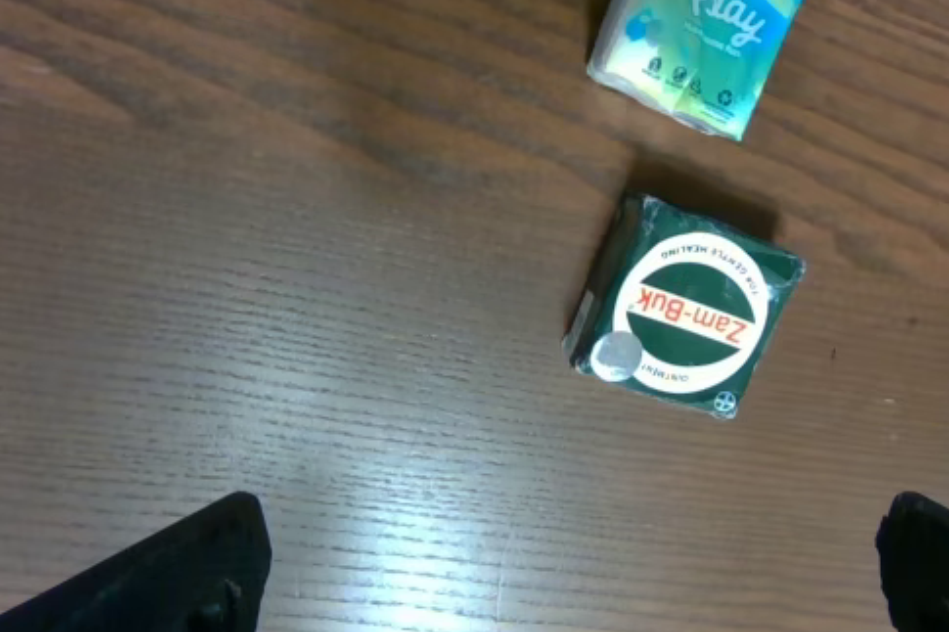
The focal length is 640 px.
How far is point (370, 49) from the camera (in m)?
0.195
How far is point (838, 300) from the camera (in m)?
0.254
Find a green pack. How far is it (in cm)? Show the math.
Location: (691, 284)
Endpoints: (591, 272), (766, 347)
Apparent size = √((766 − 591)² + (347 − 272)²) = 190 px
Actual size ≈ 6.6 cm
Depth = focal length × actual size / apparent size = 640 × 6.6 / 190 = 22.2 cm
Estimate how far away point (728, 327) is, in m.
0.216
